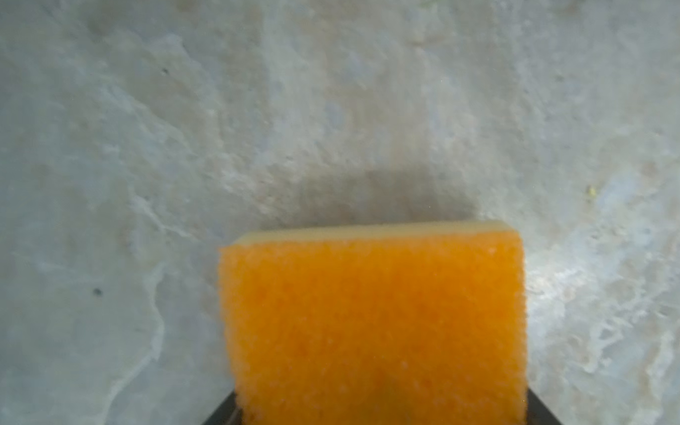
Question: Between pixel (380, 208) and pixel (62, 320), how far is it, in cm?
Answer: 9.6

Question: Between pixel (134, 325) and pixel (413, 193), how far is it, in cm?
Answer: 8.9

Question: Between pixel (33, 419) and pixel (26, 334), how far is it, in cm?
Answer: 2.6

